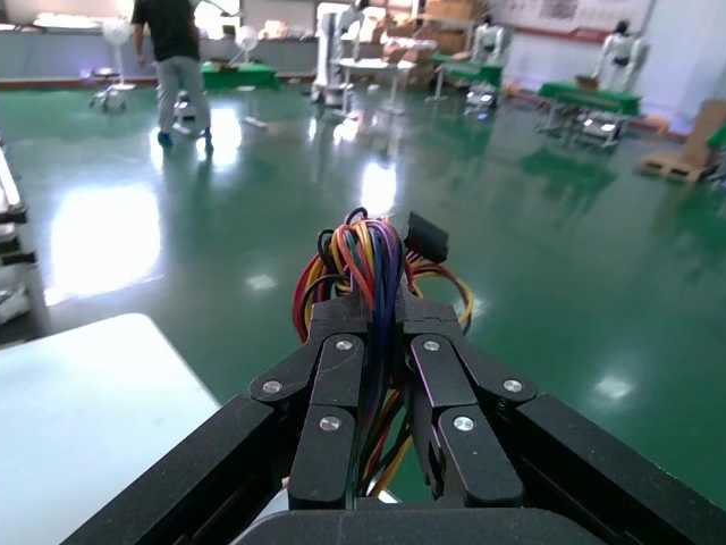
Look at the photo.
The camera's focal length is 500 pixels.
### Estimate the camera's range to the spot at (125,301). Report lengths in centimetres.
Around 228 cm.

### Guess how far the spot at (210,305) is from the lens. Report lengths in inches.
Around 92 in.

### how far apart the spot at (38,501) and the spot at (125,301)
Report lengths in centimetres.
Around 171 cm.

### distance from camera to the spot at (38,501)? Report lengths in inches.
Around 28 in.

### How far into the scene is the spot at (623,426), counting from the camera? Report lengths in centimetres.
Around 204 cm.

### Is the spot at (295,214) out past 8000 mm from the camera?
No.

